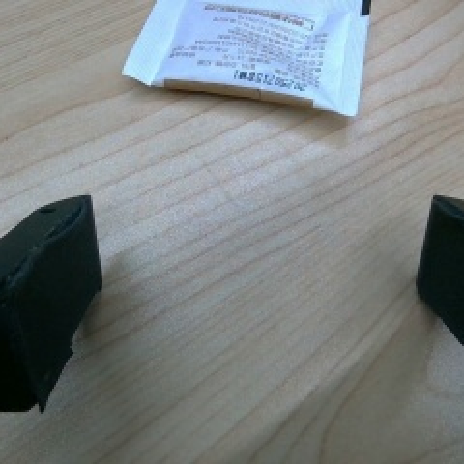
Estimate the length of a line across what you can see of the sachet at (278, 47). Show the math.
Actual size ≈ 7.0 cm
Edge pixels: (141, 31), (363, 58)
Size in the image = √((363 − 141)² + (58 − 31)²) = 224 px
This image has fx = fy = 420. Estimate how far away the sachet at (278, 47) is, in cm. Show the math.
Depth = focal length × actual size / size in the image = 420 × 7.0 / 224 = 13.1 cm
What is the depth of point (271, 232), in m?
0.11
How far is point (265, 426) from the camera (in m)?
0.09
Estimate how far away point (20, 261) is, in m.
0.07
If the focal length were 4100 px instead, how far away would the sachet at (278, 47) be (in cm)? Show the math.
Depth = focal length × actual size / size in the image = 4100 × 7.0 / 224 = 128.1 cm
